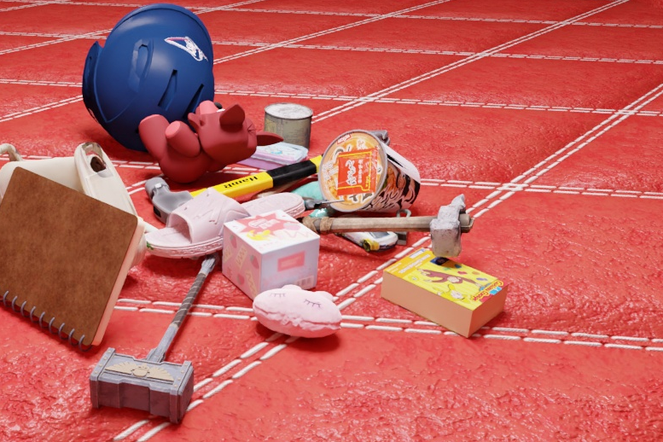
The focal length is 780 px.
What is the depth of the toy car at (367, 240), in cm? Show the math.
Endpoints: (338, 236), (397, 236)
Actual size: about 8.7 cm
Size in pixels = 397 - 338 = 59 px
Distance = focal length * actual size / size in pixels = 780 * 8.7 / 59 = 115.0 cm
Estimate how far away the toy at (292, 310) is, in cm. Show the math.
Endpoints: (253, 300), (341, 320)
Actual size: about 10.9 cm
Size in pixels = sqrt((341 - 253)^2 + (320 - 300)^2) = 90 px
Distance = focal length * actual size / size in pixels = 780 * 10.9 / 90 = 94.5 cm
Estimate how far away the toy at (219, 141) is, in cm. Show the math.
Endpoints: (168, 179), (276, 134)
Actual size: about 19.2 cm
Size in pixels = sqrt((276 - 168)^2 + (179 - 134)^2) = 117 px
Distance = focal length * actual size / size in pixels = 780 * 19.2 / 117 = 128.0 cm
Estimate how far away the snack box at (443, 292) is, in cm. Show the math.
Endpoints: (386, 268), (497, 314)
Actual size: about 15.3 cm
Size in pixels = sqrt((497 - 386)^2 + (314 - 268)^2) = 120 px
Distance = focal length * actual size / size in pixels = 780 * 15.3 / 120 = 99.5 cm
